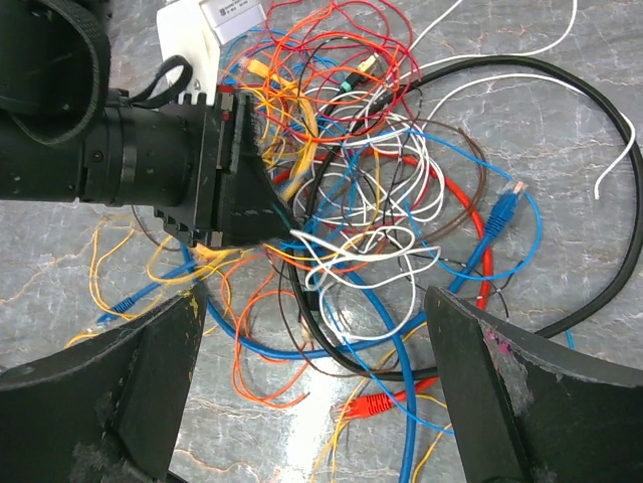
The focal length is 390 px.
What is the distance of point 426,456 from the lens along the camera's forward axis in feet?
0.848

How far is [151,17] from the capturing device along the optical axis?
503 mm

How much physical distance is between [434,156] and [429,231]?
0.211 ft

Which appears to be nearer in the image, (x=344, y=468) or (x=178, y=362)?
(x=178, y=362)

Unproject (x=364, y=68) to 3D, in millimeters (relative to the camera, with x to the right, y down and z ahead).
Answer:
(40, -155, 351)

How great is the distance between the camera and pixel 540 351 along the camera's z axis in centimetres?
8.4

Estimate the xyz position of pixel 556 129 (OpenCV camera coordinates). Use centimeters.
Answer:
(17.6, -8.4, 29.0)

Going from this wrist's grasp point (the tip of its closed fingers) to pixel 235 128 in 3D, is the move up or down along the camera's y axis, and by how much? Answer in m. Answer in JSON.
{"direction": "up", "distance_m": 0.084}

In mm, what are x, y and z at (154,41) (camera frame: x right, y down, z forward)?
(-207, -251, 487)

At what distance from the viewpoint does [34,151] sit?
0.175 meters

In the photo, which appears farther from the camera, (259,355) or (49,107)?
(259,355)

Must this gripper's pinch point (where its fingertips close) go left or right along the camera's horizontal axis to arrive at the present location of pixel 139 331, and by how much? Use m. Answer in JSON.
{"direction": "left", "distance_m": 0.044}

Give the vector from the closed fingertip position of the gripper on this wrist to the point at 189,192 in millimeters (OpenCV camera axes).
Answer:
(-74, -50, 78)

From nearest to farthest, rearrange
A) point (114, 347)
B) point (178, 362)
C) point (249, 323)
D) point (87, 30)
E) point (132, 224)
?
point (114, 347)
point (178, 362)
point (87, 30)
point (249, 323)
point (132, 224)

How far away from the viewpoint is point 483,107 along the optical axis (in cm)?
31.4

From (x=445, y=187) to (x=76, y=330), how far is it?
38.1 centimetres

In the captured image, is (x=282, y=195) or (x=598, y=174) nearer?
(x=598, y=174)

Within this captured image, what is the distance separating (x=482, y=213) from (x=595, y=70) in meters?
0.138

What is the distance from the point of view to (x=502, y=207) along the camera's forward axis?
266mm

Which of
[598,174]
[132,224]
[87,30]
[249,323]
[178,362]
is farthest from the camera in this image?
[132,224]

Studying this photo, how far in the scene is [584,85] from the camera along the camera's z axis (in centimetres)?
28.6

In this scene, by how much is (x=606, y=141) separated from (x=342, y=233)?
7.90 inches

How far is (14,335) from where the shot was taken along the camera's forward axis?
42.6 centimetres

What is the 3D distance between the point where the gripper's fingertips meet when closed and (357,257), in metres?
0.149

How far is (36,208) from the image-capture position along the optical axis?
474mm

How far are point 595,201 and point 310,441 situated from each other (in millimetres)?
263

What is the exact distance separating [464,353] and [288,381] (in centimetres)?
21.9
